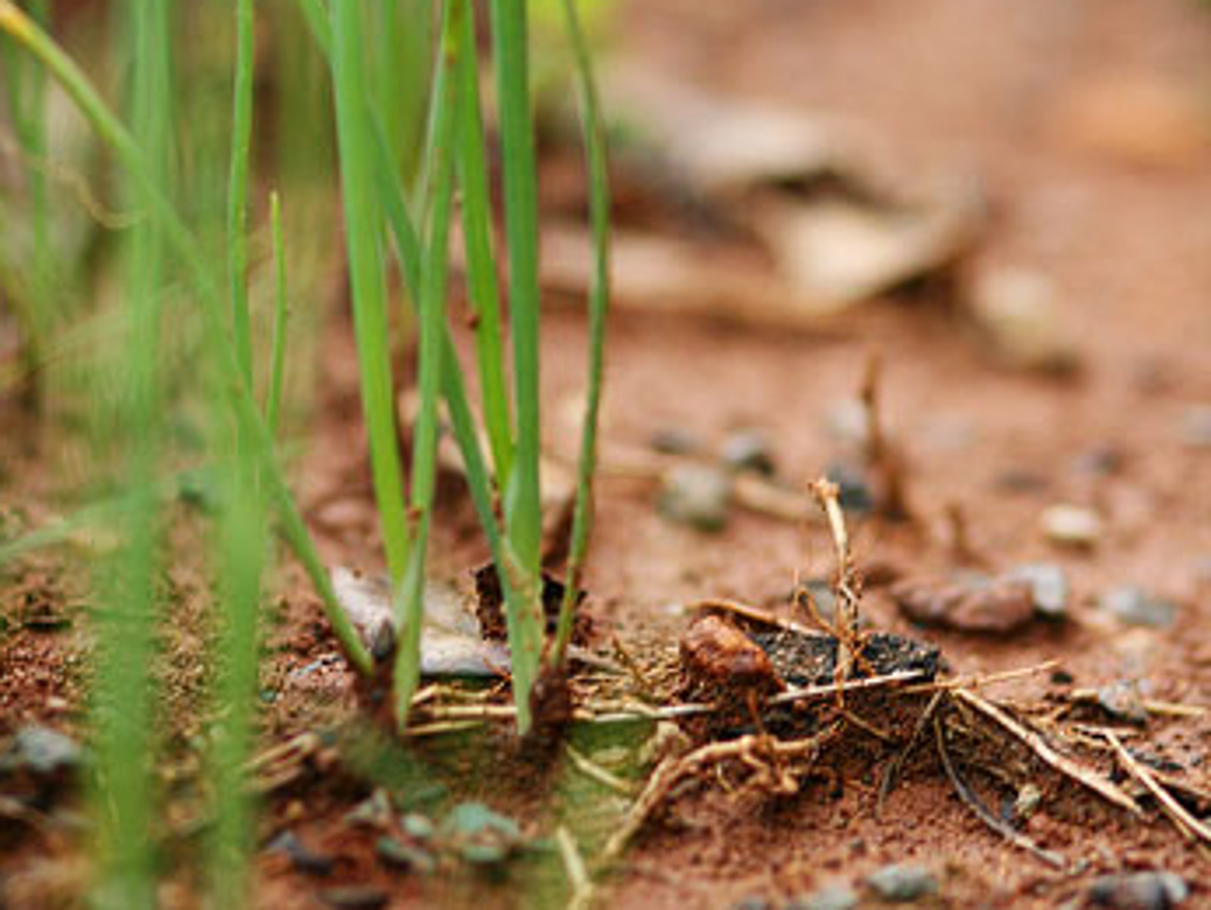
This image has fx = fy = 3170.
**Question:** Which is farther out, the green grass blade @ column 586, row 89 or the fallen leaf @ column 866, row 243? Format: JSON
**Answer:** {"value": "fallen leaf"}

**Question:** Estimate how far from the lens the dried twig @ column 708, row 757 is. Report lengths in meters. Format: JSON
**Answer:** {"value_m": 0.344}

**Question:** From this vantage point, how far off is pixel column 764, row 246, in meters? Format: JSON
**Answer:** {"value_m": 0.572}

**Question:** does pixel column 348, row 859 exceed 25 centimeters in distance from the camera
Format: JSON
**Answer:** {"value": true}

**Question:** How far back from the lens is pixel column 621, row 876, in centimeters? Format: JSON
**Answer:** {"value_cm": 32.9}

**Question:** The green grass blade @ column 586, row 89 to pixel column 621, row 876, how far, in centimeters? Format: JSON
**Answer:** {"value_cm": 8.2}

